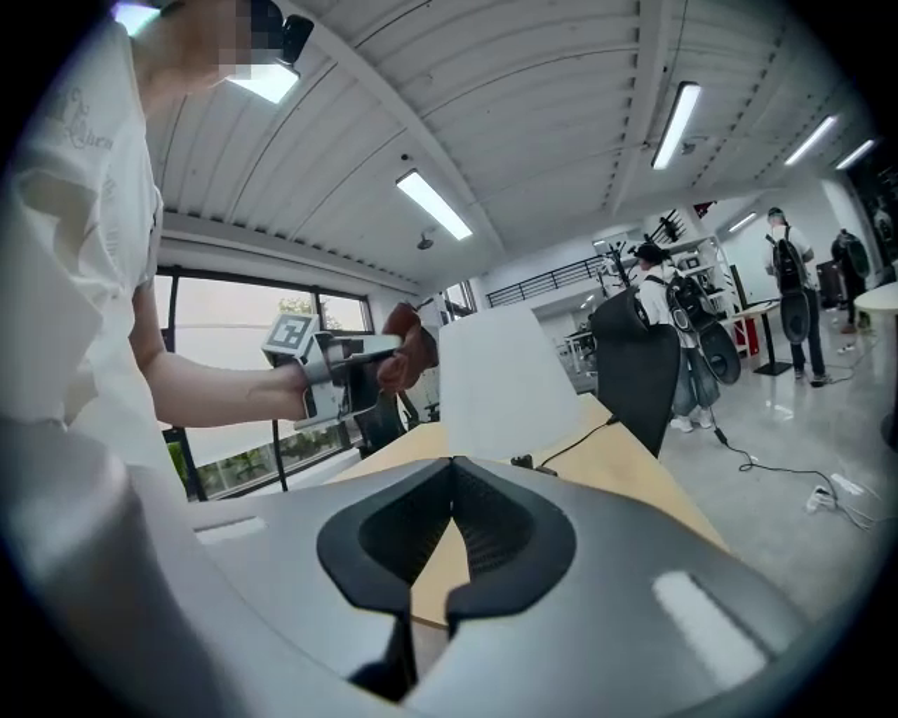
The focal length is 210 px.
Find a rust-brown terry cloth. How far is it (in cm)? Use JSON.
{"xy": [400, 372], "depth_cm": 27.3}
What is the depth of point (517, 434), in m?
0.206
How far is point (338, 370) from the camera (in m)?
0.255
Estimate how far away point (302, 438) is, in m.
2.024
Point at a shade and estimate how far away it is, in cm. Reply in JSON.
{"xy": [510, 403], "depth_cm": 21.9}
